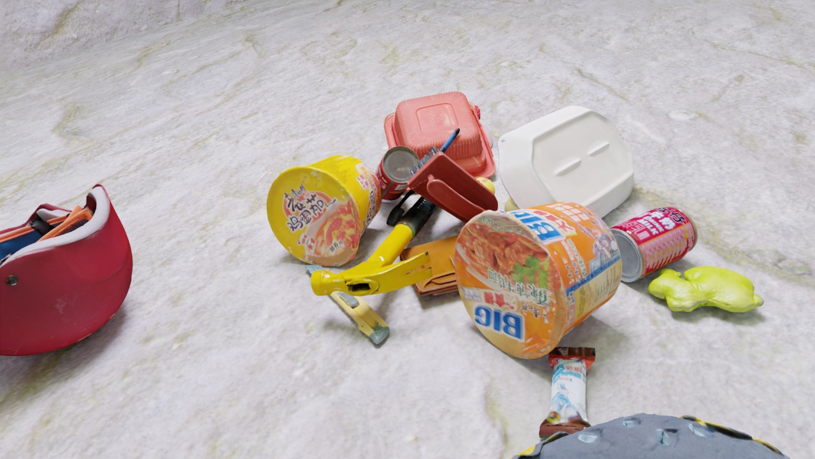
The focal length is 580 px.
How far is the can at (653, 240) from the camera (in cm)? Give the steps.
Opposite edges: (621, 256), (693, 224)
Real size ≈ 9.2 cm
Size in the image = sqrt((693 - 621)^2 + (256 - 224)^2) = 79 px
Depth = focal length * real size / size in the image = 580 * 9.2 / 79 = 67.5 cm
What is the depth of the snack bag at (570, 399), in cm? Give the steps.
Opposite edges: (570, 347), (564, 432)
Real size ≈ 7.7 cm
Size in the image = sqrt((570 - 564)^2 + (432 - 347)^2) = 85 px
Depth = focal length * real size / size in the image = 580 * 7.7 / 85 = 52.5 cm
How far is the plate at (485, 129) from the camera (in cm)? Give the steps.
Opposite edges: (386, 135), (492, 137)
Real size ≈ 19.3 cm
Size in the image = sqrt((492 - 386)^2 + (137 - 135)^2) = 106 px
Depth = focal length * real size / size in the image = 580 * 19.3 / 106 = 105.6 cm
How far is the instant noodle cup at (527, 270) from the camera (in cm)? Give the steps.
Opposite edges: (455, 272), (621, 272)
Real size ≈ 17.1 cm
Size in the image = 621 - 455 = 166 px
Depth = focal length * real size / size in the image = 580 * 17.1 / 166 = 59.7 cm
